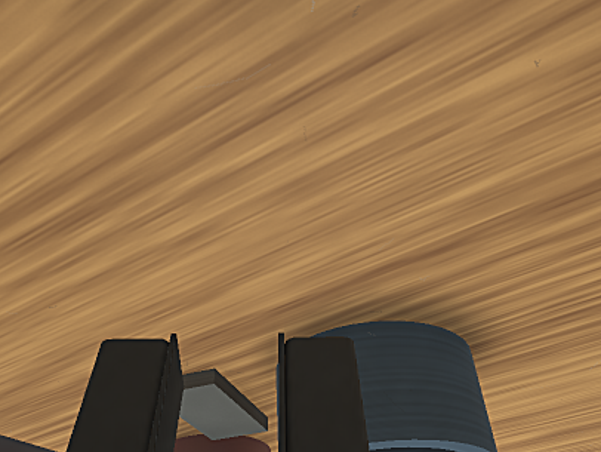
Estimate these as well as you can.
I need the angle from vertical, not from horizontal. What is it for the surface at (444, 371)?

around 0 deg

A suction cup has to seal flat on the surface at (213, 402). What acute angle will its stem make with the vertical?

around 0 deg

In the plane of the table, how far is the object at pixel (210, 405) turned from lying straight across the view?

around 71 deg

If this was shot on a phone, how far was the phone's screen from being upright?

around 37 deg

